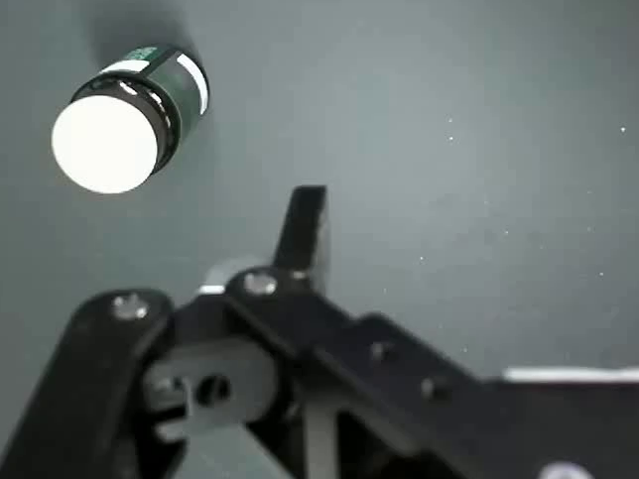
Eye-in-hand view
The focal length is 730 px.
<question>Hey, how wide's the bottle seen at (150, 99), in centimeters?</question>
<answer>I'd estimate 6.0 cm.</answer>
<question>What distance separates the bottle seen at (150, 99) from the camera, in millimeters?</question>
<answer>Approximately 395 mm.</answer>
